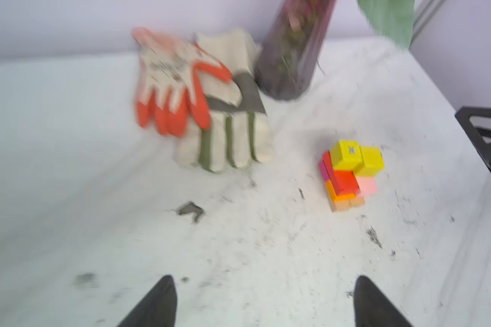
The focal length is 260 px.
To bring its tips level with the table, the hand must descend 22.7 cm.
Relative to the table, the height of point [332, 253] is 0.0 cm.
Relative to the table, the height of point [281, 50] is 9.2 cm.
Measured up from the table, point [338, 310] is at 0.0 cm.
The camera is 33.1 cm above the table.
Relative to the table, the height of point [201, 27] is 2.3 cm.
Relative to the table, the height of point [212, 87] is 1.5 cm.
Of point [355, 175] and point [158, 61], point [158, 61] is lower.
